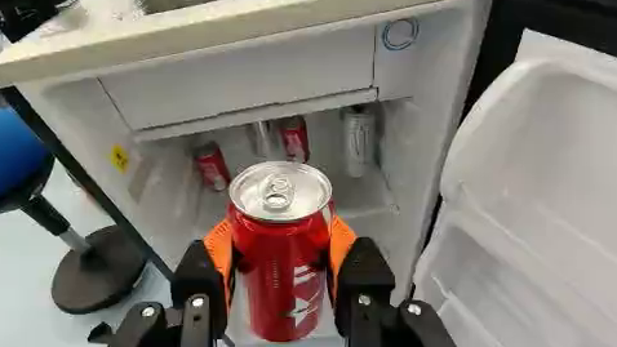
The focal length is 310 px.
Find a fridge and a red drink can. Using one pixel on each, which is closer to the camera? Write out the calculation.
Fridge: pixel (516, 195), depth ≈ 25.3 cm
Red drink can: pixel (282, 208), depth ≈ 17.0 cm
Depths: 17.0 < 25.3
Closer: red drink can
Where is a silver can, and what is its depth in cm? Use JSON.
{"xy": [359, 119], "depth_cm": 55.8}
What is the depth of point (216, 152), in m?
0.625
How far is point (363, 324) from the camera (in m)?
0.117
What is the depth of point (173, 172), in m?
0.543
